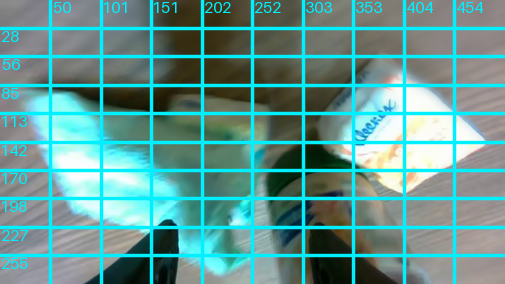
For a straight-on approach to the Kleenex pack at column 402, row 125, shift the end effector 0.08 m right and 0.03 m up.
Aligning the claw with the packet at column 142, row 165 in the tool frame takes 0.05 m left and 0.01 m up.
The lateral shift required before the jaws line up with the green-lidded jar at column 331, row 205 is 0.04 m right.
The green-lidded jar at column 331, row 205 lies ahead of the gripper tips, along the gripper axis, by 0.03 m.
